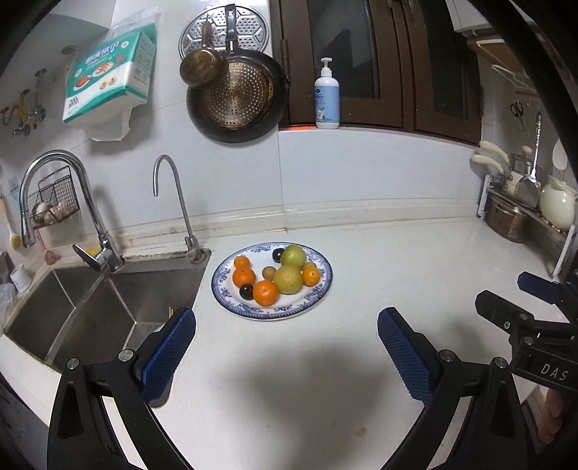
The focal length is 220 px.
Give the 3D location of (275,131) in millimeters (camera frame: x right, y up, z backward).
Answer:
(-24, 262, -460)

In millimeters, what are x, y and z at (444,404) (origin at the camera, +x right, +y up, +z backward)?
(48, -48, -41)

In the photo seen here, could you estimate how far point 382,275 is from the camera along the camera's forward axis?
39.3 centimetres

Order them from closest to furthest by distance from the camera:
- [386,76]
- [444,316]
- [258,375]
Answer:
[258,375], [444,316], [386,76]

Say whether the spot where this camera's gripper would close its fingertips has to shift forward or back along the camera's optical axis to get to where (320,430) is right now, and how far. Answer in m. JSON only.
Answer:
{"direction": "forward", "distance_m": 0.045}

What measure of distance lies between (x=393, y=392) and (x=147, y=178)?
66.8 centimetres

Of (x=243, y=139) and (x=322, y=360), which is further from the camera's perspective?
(x=243, y=139)

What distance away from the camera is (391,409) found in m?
0.182

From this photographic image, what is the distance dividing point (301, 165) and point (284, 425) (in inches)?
19.93

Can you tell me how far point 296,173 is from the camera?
517mm

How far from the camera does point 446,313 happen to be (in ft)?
0.946

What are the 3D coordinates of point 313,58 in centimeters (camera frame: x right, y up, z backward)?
(6.8, 48.4, -41.9)

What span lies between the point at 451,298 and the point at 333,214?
0.353 metres

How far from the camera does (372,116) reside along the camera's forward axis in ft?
1.667

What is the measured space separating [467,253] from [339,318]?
0.403 m

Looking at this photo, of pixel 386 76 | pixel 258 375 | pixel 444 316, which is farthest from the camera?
pixel 386 76

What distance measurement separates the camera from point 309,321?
1.040ft

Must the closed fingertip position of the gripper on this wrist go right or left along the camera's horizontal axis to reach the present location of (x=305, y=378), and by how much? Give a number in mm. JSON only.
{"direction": "right", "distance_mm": 23}

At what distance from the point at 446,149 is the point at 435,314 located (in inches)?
19.85

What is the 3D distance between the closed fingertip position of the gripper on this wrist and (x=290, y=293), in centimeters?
23.1

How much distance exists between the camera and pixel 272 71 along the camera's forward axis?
0.354 m

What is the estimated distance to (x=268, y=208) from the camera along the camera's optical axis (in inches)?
22.00

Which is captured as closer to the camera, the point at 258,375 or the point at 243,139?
the point at 258,375

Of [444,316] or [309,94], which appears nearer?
[444,316]

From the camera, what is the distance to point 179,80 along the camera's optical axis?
36.5cm

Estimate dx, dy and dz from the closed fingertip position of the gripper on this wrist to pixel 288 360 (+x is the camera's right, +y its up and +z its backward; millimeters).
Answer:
(2, -114, -131)

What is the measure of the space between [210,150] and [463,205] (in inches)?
31.50
